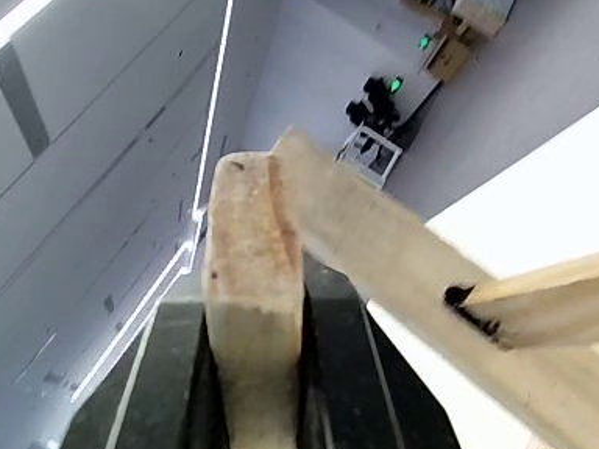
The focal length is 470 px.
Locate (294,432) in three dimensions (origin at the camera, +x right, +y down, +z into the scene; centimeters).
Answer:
(-0.1, 3.5, 7.8)

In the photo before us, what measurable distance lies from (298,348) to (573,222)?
41.2cm

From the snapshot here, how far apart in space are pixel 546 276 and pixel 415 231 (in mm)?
43

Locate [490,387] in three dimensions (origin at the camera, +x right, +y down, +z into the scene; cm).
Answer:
(6.3, 5.5, 16.5)

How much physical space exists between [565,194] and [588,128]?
7.6cm

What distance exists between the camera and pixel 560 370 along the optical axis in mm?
170

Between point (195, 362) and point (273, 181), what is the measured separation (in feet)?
0.12

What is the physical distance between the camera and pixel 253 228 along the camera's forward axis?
0.248 feet

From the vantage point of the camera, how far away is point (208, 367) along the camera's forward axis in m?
0.07

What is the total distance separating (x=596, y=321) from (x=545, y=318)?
13 millimetres

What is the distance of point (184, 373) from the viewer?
2.37 inches

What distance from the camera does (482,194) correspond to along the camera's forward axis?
62.6 cm

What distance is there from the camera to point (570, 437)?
0.549ft

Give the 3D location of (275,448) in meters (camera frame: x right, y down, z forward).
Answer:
(-0.004, 0.040, 0.082)

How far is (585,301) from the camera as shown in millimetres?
125

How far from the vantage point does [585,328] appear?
0.13 meters

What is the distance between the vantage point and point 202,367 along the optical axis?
6.4cm
